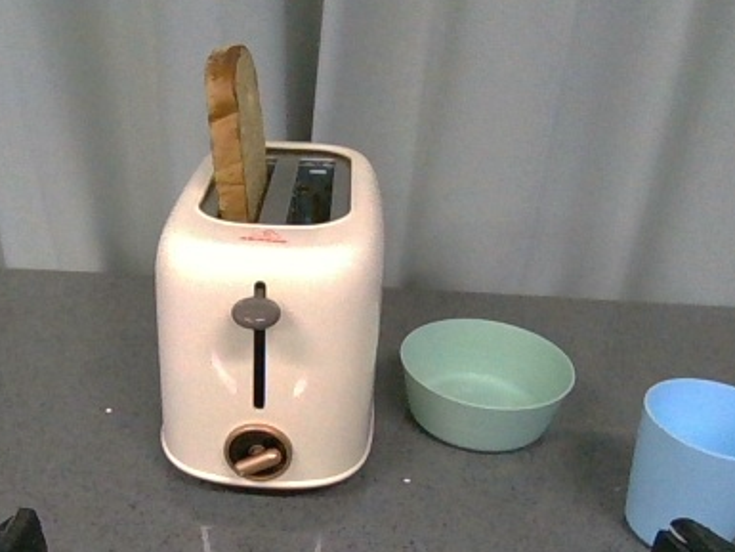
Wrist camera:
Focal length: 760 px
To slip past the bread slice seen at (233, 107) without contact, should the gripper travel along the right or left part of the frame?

right

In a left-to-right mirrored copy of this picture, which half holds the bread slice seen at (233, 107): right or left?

right

